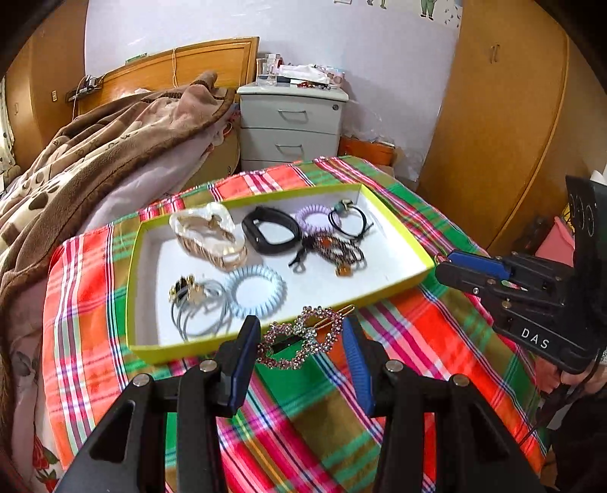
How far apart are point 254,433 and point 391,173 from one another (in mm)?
1213

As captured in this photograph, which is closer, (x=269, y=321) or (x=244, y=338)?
(x=244, y=338)

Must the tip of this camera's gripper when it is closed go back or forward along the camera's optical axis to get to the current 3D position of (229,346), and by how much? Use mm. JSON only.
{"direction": "back", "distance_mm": 39}

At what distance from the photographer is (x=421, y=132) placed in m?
1.086

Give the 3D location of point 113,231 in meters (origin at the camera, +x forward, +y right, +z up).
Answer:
(0.234, -0.246, 0.039)

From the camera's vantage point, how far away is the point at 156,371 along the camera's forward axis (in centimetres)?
14.6

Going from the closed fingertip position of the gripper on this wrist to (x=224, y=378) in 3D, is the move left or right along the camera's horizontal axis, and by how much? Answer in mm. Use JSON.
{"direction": "left", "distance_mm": 26}

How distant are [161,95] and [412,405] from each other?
1182mm

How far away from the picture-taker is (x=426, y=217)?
311 millimetres

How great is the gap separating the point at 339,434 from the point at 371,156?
1161mm

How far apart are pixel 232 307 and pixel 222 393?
0.125 m

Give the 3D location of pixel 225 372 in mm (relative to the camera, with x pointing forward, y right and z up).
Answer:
(74, -27, -40)

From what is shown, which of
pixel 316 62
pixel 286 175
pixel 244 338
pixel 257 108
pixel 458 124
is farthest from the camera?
pixel 316 62

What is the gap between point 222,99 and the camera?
679mm

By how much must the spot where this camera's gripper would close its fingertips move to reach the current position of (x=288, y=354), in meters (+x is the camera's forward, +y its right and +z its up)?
(0.040, -0.009, -0.037)

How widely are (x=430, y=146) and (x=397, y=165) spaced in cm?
25.6

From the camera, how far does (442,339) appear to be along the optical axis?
18.7 cm

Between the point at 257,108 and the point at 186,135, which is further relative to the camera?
the point at 257,108

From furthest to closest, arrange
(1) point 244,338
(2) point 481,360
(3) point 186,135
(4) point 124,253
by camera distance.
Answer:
(3) point 186,135
(4) point 124,253
(2) point 481,360
(1) point 244,338

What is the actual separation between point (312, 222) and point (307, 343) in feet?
0.573

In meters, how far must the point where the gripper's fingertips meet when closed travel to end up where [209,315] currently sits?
0.094

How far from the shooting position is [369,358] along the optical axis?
0.270 feet

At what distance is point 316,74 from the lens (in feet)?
2.484

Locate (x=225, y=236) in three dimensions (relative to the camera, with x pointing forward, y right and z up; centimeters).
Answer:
(20.8, -6.9, 2.2)

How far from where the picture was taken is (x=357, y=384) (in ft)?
0.268

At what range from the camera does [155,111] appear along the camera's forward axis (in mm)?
674

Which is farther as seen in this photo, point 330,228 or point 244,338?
point 330,228
